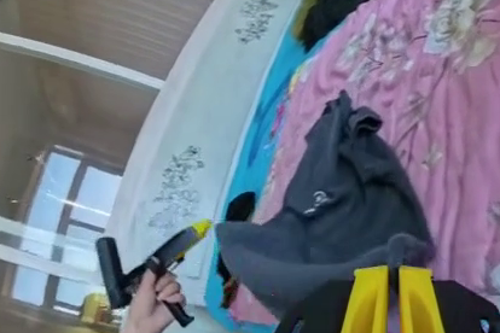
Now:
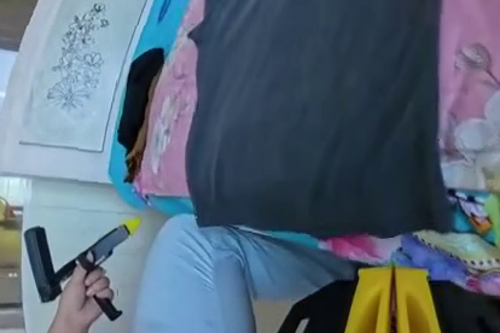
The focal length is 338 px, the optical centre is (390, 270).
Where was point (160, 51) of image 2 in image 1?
[251, 194]
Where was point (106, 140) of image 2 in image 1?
[204, 268]
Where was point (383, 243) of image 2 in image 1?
out of view
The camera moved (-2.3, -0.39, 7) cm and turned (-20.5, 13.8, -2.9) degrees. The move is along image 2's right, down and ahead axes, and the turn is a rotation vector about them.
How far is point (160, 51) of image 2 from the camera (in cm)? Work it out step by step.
Match in image 1: (251, 194)
Lens distortion: too large to triangulate
Depth by eye ≈ 70.4 cm
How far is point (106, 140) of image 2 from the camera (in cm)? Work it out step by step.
Match in image 1: (204, 268)
Lens distortion: too large to triangulate
Depth by eye ≈ 96.8 cm
